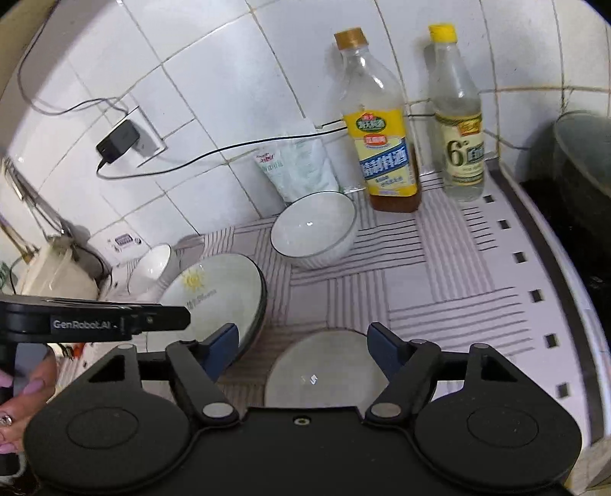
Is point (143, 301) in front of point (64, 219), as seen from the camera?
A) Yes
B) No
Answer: A) Yes
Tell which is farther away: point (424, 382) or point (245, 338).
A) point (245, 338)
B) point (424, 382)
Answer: A) point (245, 338)
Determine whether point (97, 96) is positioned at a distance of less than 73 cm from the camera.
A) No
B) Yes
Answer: B) Yes
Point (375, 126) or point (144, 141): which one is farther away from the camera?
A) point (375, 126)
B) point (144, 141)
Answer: B) point (144, 141)
